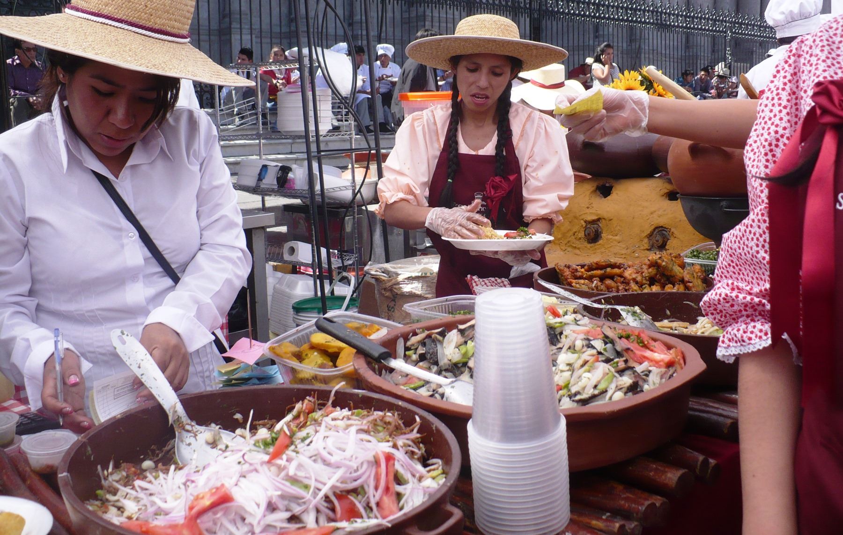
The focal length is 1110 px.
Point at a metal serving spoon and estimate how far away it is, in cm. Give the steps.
Location: (385, 358)
Endpoints: (316, 321), (473, 399)
Size in pixels = sqrt((473 - 316)^2 + (399 - 321)^2) = 175 px
Physical size: about 25.4 cm
Depth = focal length * physical size / size in pixels = 1110 * 25.4 / 175 = 161.1 cm
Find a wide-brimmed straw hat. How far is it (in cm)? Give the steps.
Location: (484, 44)
Endpoints: (410, 44), (566, 52)
Size in pixels = sqrt((566 - 410)^2 + (52 - 44)^2) = 156 px
Physical size: about 42.7 cm
Depth = focal length * physical size / size in pixels = 1110 * 42.7 / 156 = 303.8 cm
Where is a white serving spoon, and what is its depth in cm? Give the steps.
Location: (160, 387)
Endpoints: (114, 328), (214, 458)
Size in pixels = sqrt((214 - 114)^2 + (458 - 328)^2) = 164 px
Physical size: about 22.5 cm
Depth = focal length * physical size / size in pixels = 1110 * 22.5 / 164 = 152.3 cm
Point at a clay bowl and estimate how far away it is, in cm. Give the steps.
Location: (581, 422)
Endpoints: (362, 382), (683, 422)
Size in pixels = sqrt((683 - 362)^2 + (422 - 382)^2) = 323 px
Physical size: about 44.7 cm
Depth = focal length * physical size / size in pixels = 1110 * 44.7 / 323 = 153.6 cm
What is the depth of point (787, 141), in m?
1.446
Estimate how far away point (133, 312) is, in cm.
203.1
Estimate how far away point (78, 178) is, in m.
1.981
